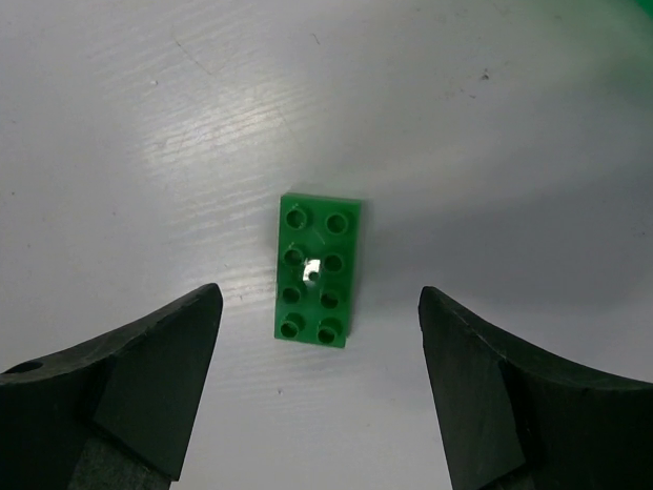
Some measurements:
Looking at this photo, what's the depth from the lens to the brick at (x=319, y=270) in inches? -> About 6.6 inches.
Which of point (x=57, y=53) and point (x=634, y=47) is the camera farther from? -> Point (x=57, y=53).
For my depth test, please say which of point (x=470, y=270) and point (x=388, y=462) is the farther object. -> Point (x=388, y=462).
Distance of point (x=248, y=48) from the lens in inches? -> About 6.1 inches.
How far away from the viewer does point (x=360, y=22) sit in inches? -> About 5.8 inches.
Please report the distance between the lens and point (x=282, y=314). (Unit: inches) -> About 6.9 inches.
